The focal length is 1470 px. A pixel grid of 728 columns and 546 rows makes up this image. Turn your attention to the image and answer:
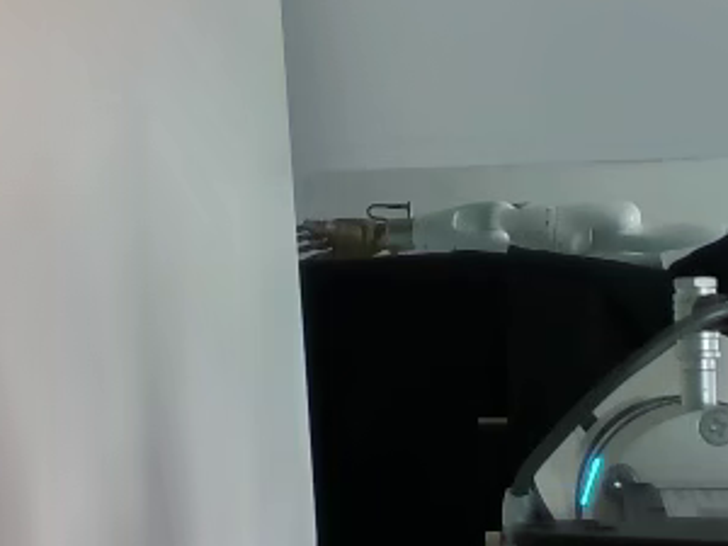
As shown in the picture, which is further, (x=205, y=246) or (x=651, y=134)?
(x=651, y=134)

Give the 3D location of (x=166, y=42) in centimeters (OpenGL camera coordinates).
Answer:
(-7.9, 9.3, -59.5)

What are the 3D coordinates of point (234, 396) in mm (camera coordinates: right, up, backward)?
(-58, -55, -667)

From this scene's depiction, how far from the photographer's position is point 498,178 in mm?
2555

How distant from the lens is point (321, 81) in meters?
0.80

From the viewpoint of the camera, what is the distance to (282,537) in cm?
73.7

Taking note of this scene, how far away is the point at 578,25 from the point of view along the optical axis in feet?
2.50

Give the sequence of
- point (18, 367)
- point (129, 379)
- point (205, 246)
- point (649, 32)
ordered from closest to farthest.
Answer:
point (18, 367)
point (129, 379)
point (205, 246)
point (649, 32)

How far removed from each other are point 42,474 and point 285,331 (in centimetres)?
27.0

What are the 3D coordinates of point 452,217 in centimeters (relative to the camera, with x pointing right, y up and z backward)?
(14.7, 9.3, -245.7)

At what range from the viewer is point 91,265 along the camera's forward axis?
20.52 inches

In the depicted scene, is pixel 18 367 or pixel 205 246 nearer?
pixel 18 367

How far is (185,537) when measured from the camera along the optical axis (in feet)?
1.99

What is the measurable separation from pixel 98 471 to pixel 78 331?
0.170 feet

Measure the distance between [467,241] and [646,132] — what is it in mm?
1679

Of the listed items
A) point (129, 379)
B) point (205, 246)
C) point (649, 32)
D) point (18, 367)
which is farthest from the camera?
point (649, 32)

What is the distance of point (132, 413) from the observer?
1.822 feet

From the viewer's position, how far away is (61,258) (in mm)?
500

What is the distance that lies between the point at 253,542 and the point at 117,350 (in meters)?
0.18

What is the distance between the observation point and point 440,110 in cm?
79.3

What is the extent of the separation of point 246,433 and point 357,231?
5.922 ft

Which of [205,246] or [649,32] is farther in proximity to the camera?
[649,32]

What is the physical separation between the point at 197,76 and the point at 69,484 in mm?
200
